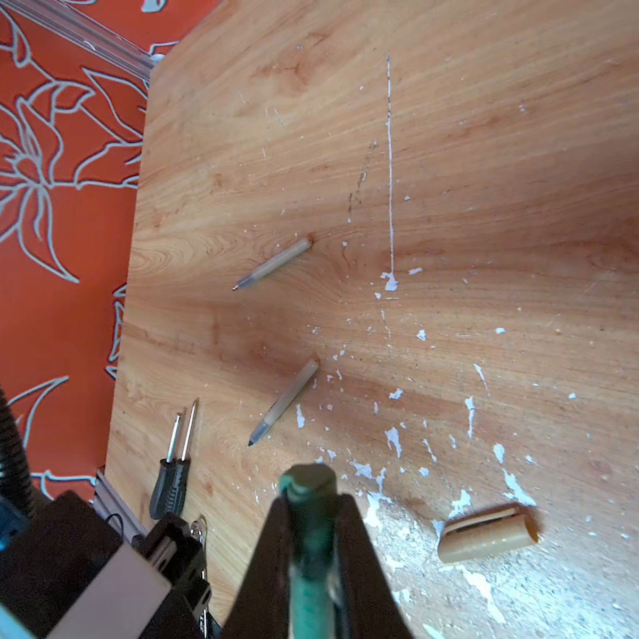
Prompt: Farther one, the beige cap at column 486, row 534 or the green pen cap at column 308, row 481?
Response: The beige cap

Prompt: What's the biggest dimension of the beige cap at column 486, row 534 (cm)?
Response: 5.7 cm

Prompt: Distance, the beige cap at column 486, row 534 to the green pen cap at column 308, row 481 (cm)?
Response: 17.1 cm

